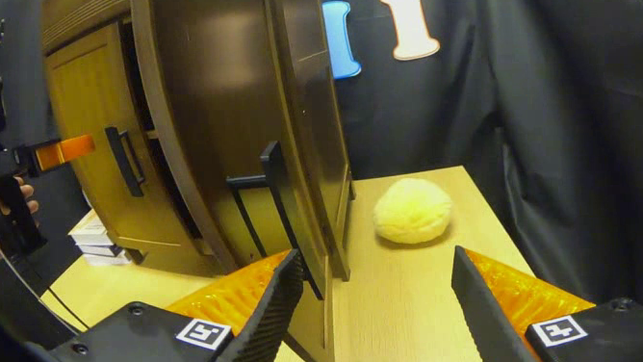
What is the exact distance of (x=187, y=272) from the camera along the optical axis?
0.655 metres

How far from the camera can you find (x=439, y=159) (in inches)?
43.83

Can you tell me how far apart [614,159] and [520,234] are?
505 mm

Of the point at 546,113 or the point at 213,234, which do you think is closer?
the point at 213,234

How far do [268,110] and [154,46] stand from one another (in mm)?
198

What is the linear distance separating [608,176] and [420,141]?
26.94 inches

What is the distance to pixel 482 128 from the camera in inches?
39.23

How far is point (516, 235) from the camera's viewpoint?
2.986ft

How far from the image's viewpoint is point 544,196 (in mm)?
777

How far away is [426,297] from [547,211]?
0.611 metres

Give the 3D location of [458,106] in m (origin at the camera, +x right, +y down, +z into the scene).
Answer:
(0.502, -0.302, 1.021)

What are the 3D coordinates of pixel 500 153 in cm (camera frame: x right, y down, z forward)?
(63.0, -9.1, 96.4)

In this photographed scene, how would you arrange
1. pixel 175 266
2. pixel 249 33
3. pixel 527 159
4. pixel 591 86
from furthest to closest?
pixel 527 159
pixel 175 266
pixel 591 86
pixel 249 33

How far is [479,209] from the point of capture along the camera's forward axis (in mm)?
665

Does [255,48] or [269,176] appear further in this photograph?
[255,48]

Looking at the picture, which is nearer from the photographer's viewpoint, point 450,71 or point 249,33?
point 249,33

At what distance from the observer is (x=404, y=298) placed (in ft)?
1.621

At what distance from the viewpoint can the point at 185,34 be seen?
0.462 feet

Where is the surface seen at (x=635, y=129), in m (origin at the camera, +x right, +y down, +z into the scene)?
(0.596, -0.074, 0.355)

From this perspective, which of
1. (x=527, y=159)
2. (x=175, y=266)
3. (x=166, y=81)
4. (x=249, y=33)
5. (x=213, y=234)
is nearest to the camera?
(x=166, y=81)

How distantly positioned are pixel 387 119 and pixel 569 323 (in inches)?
41.27

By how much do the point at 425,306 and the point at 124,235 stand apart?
0.657 metres

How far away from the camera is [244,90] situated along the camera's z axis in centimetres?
24.0
